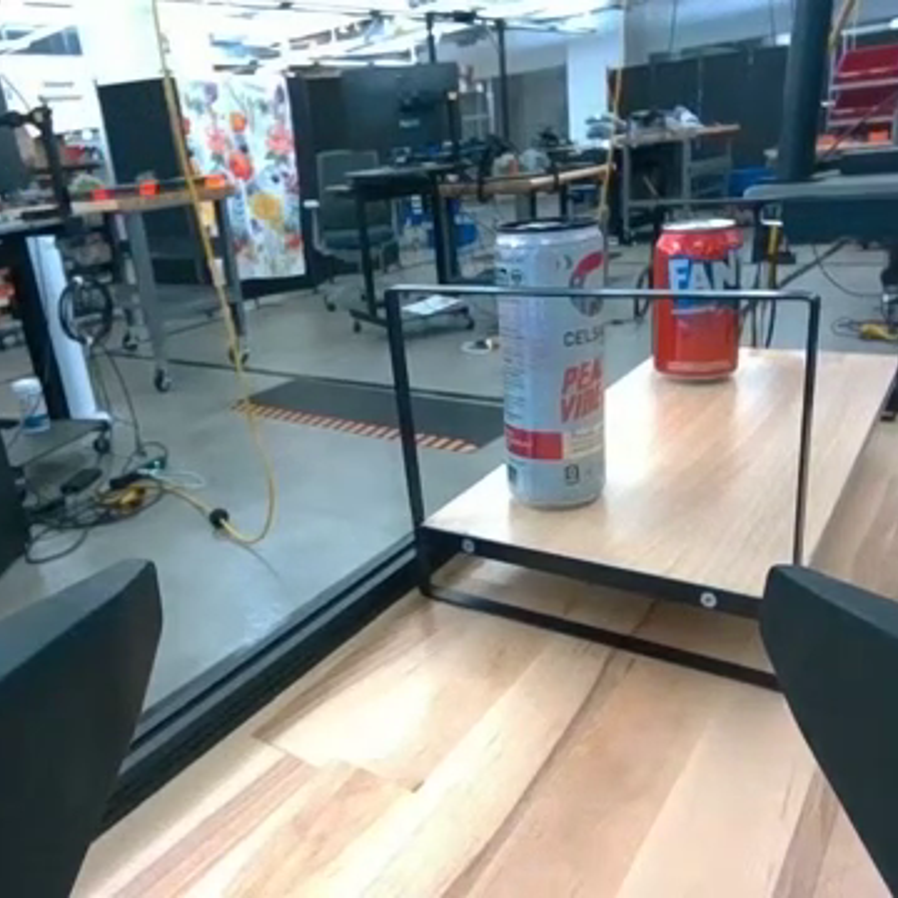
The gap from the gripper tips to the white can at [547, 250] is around 331 mm.
